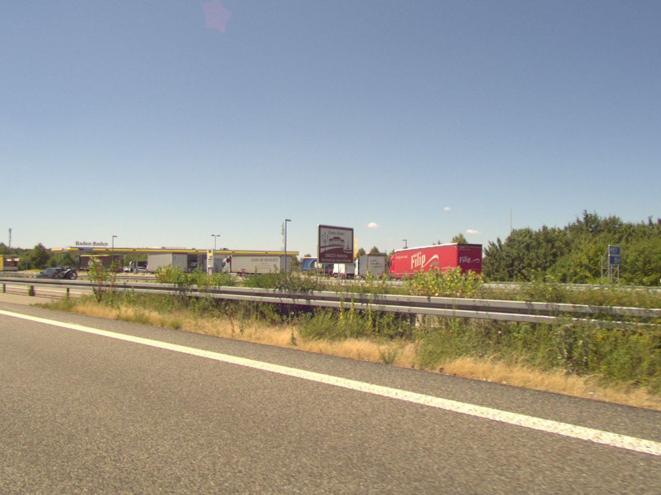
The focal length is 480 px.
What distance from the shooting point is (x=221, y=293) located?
12.1 m

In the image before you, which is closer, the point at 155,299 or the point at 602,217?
the point at 155,299

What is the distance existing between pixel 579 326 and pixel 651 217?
4782 centimetres

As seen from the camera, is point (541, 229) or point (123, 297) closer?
point (123, 297)

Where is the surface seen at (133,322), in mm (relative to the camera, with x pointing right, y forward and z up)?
(-4754, 11421, -1769)

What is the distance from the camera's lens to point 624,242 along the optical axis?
4573 cm

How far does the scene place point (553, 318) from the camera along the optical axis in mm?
6929

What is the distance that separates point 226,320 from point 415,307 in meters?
5.04

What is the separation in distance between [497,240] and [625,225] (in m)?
11.9

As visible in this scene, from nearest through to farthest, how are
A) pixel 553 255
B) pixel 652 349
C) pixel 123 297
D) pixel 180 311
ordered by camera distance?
pixel 652 349, pixel 180 311, pixel 123 297, pixel 553 255

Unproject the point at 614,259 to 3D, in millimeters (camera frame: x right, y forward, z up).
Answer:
(21724, 37081, -932)

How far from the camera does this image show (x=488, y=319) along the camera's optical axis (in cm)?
792

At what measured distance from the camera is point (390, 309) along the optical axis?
8.72 metres

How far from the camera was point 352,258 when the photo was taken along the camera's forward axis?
3790 centimetres

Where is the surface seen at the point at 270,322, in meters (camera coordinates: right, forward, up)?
(-1.33, 10.56, -1.62)

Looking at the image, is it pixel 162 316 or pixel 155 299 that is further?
pixel 155 299

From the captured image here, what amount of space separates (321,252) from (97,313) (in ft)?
75.8

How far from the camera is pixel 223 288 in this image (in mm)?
11891

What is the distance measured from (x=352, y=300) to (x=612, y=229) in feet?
154

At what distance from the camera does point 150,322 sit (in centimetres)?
1114

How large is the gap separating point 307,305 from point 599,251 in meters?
39.3

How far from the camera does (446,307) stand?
800cm

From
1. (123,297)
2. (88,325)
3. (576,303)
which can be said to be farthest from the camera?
(123,297)
